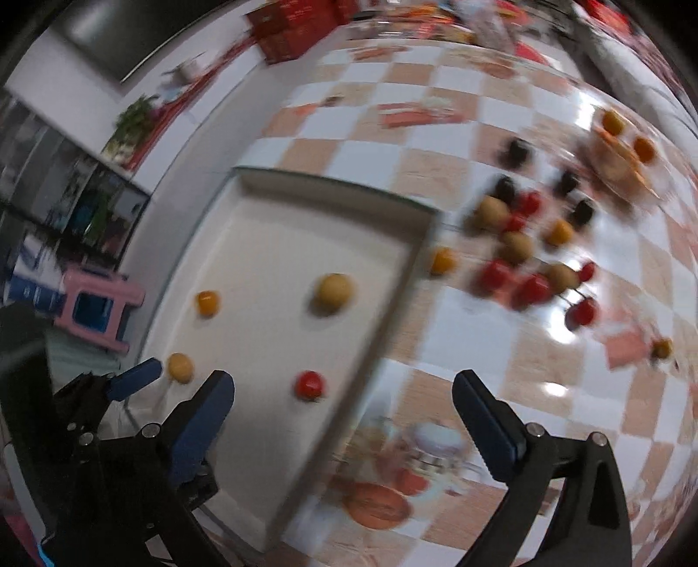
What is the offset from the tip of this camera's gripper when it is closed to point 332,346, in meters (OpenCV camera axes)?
(-0.008, -0.001, 0.064)

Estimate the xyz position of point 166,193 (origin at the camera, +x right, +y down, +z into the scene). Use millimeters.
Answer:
(-1080, -644, 1299)

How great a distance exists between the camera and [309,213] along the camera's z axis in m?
0.232

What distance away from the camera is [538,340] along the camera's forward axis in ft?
0.505

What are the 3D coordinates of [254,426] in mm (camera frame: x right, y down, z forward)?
(-72, 104, 191)

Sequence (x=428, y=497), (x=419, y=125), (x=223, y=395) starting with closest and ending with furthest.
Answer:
1. (x=223, y=395)
2. (x=428, y=497)
3. (x=419, y=125)

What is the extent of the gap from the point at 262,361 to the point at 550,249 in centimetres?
25.1

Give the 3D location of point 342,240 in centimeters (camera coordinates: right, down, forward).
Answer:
(0.0, -4.7, 21.5)

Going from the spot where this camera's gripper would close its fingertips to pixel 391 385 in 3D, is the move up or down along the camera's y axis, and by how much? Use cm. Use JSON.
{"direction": "down", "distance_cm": 2.4}

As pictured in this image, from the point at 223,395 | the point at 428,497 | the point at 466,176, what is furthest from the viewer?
the point at 466,176

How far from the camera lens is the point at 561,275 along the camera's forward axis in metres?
0.141

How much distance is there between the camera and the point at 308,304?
0.207 metres

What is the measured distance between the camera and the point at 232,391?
0.107 metres

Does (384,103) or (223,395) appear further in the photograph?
(384,103)

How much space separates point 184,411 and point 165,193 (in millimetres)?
1743

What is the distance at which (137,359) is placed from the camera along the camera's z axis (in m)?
0.214

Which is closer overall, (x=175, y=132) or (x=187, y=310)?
(x=187, y=310)

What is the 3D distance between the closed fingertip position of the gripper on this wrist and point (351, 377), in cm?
5.8

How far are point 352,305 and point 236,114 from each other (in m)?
1.767

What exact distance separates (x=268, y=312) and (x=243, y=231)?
0.308 ft

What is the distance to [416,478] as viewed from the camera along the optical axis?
15.3 centimetres

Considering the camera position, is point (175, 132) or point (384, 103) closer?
point (384, 103)

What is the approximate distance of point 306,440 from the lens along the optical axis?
179 millimetres

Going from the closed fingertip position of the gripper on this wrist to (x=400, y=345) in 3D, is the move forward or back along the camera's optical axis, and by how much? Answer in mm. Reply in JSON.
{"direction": "forward", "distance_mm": 54}

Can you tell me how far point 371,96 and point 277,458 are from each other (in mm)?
396

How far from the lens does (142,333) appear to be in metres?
1.062

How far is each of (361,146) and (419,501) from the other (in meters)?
0.319
